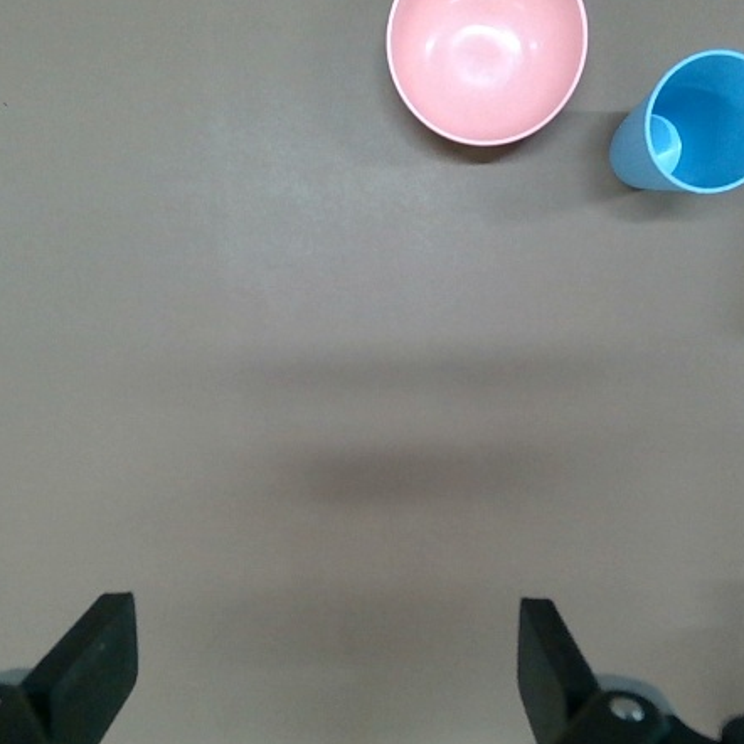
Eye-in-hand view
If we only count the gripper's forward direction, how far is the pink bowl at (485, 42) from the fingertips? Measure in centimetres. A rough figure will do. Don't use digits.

Thirty-four centimetres

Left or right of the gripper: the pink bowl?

Right

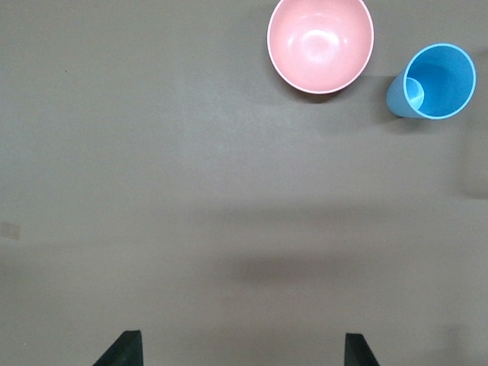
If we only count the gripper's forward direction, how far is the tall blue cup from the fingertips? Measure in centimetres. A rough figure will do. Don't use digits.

Thirty-two centimetres

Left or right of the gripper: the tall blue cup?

Right

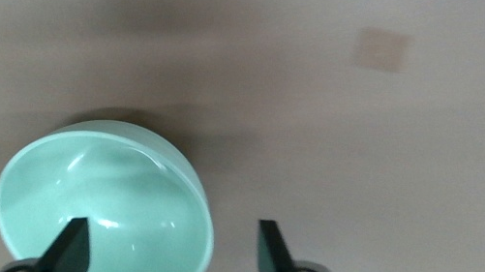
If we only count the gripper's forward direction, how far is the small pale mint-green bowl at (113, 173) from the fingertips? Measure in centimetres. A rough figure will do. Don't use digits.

Nine centimetres

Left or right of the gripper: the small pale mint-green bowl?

Left

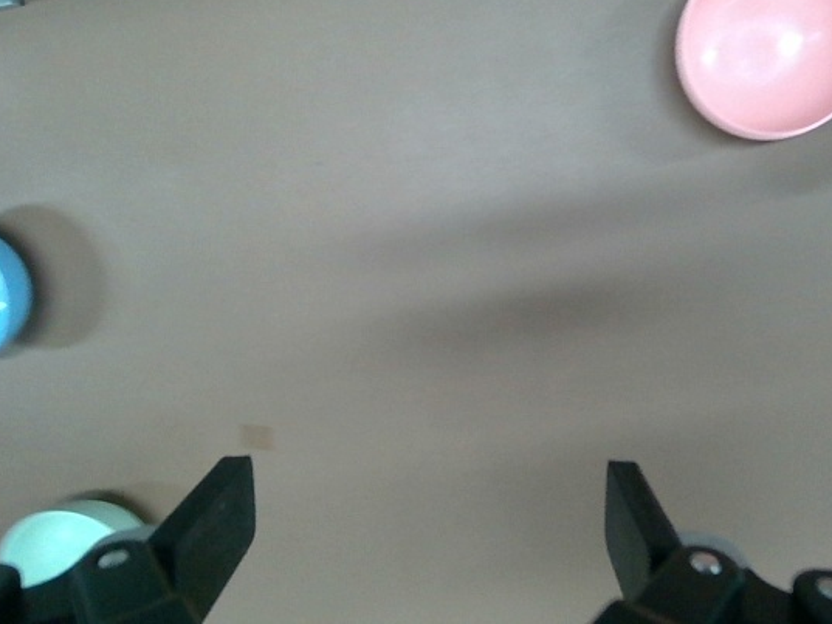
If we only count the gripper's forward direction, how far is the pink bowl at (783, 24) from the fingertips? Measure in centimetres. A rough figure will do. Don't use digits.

Thirty-one centimetres

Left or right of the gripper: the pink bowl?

Right

